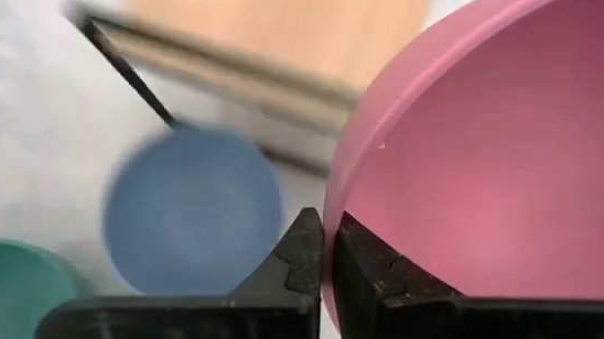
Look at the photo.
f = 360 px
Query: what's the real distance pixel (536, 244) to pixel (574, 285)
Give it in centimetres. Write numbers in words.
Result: two centimetres
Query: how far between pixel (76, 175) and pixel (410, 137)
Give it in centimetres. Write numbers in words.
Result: thirty-seven centimetres
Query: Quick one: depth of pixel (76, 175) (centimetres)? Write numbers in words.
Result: thirty-six centimetres
